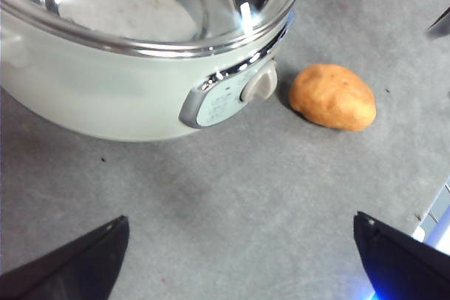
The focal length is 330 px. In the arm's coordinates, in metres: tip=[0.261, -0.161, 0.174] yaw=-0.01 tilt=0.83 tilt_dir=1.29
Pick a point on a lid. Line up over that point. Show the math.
Lid: pixel (157, 18)
Spot straight below the gripper: (185, 271)
Error right in the image ≈ -0.048 m
Error up in the image ≈ 0.239 m
Image right, in the arm's axes = (cos(yaw), sin(yaw)) = (cos(-0.01), sin(-0.01)) = (1.000, -0.010)
Image up, in the arm's axes = (-sin(yaw), cos(yaw)) = (0.010, 1.000)
Move = error right × image right + error up × image up = -0.048 × (1.000, -0.010) + 0.239 × (0.010, 1.000) = (-0.046, 0.239) m
Target = tip + move = (0.261, -0.161) + (-0.046, 0.239) = (0.215, 0.078) m
Length of the move = √((-0.046)² + 0.239²) = 0.243 m
Lined up before moving (within 0.02 m)? 0.243 ≥ 0.02, so no
